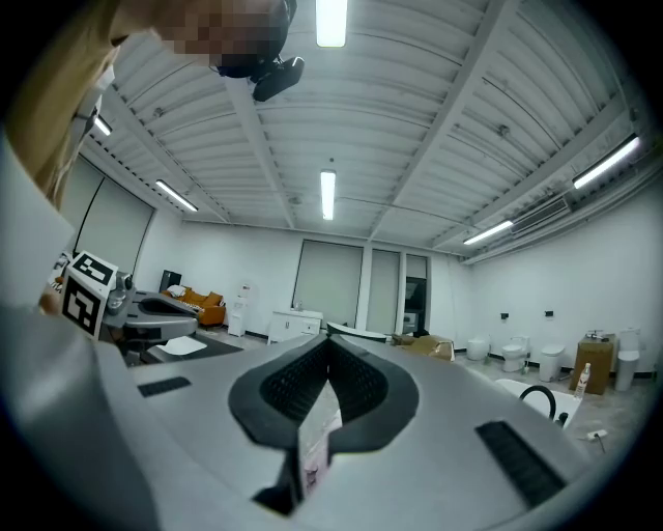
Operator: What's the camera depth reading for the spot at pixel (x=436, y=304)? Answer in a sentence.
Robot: The range from the camera to the spot at pixel (x=436, y=304) is 3.47 m.
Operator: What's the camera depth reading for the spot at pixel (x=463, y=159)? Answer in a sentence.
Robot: The range from the camera to the spot at pixel (x=463, y=159) is 1.35 m.
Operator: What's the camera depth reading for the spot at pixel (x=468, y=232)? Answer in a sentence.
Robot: The range from the camera to the spot at pixel (x=468, y=232) is 2.40 m.
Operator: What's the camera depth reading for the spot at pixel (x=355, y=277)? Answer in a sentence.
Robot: The range from the camera to the spot at pixel (x=355, y=277) is 3.77 m.
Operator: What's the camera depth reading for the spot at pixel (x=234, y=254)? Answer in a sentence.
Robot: The range from the camera to the spot at pixel (x=234, y=254) is 3.66 m.
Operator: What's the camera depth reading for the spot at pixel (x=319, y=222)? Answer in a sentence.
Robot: The range from the camera to the spot at pixel (x=319, y=222) is 3.56 m.
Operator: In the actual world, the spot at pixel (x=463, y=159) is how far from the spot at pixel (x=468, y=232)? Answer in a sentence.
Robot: As the crow flies, the spot at pixel (x=463, y=159) to the spot at pixel (x=468, y=232) is 1.63 m.
